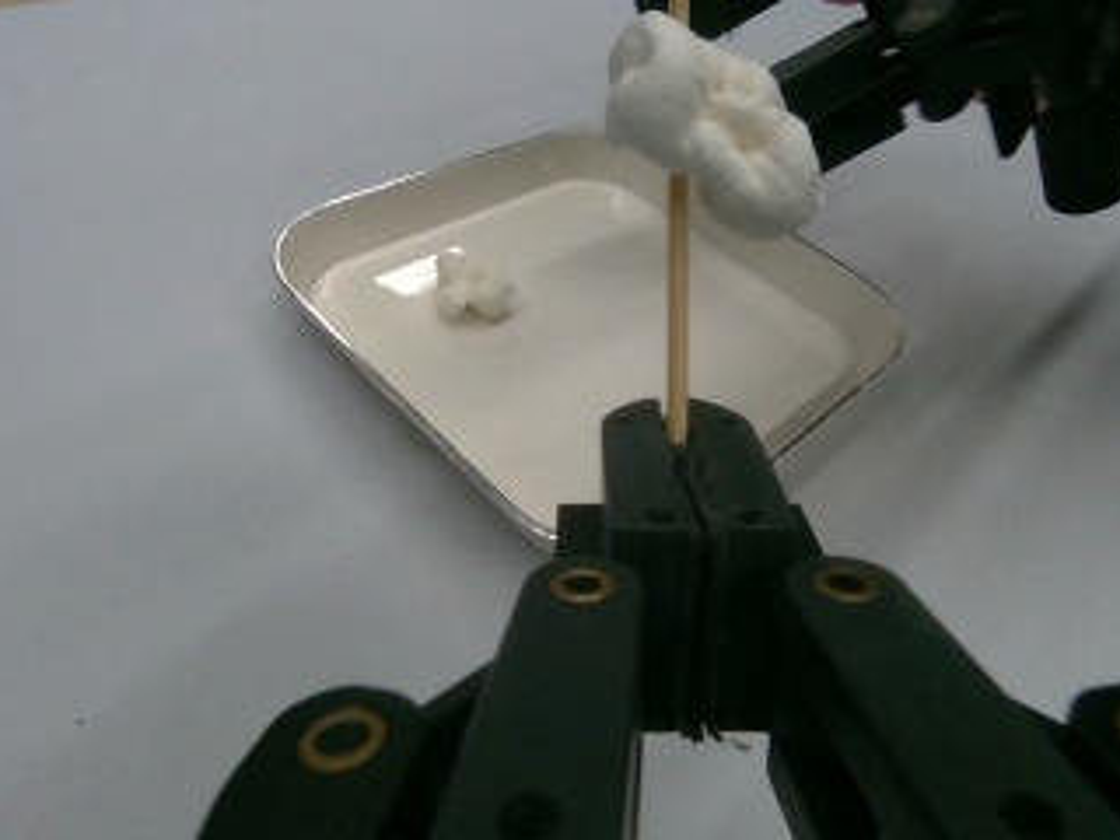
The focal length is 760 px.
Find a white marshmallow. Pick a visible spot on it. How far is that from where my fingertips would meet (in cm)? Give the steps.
Where the fingertips would meet: pixel (656, 470), depth ≈ 11.4 cm
White marshmallow: pixel (698, 110), depth ≈ 9.7 cm
Forward = object depth − fingertip depth = 9.7 − 11.4 = -1.7 cm
Right of the fingertips ≈ 0.4 cm
Down from the fingertips ≈ -4.7 cm
Distance = √(forward² + right² + down²) = √((-1.7)² + 0.4² + (-4.7)²) = 5.0 cm
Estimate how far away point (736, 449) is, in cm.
9.6
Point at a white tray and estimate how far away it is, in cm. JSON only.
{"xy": [547, 204], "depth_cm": 28.0}
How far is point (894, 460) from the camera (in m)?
0.221
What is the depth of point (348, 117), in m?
0.307
